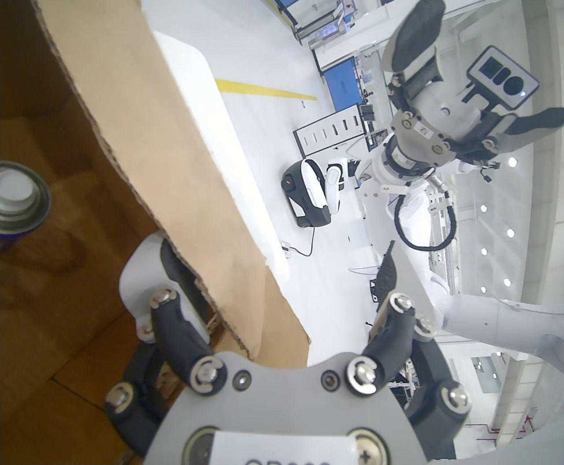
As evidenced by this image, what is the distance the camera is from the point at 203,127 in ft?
1.373

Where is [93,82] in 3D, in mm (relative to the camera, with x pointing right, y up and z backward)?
(-71, 55, -71)

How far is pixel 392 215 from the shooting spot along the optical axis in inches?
12.14

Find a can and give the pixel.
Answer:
(16, 197)

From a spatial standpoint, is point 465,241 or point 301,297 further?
point 465,241

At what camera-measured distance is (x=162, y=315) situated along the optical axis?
7.4cm

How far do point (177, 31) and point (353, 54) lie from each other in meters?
4.798

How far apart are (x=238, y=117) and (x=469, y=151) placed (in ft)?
6.481

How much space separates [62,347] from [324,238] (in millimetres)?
2974

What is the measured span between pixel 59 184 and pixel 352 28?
6.117m

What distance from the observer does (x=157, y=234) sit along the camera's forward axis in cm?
10.1

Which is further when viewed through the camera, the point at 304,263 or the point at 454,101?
the point at 304,263

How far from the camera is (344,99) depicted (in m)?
5.067

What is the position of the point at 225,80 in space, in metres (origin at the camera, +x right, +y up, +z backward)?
(-0.510, 1.296, -1.736)

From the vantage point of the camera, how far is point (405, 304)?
0.273 feet

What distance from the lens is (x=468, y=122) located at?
0.171 m

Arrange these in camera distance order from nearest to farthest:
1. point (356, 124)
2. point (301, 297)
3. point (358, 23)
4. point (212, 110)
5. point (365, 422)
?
point (365, 422), point (212, 110), point (301, 297), point (356, 124), point (358, 23)

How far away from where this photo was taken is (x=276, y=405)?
5.2 cm
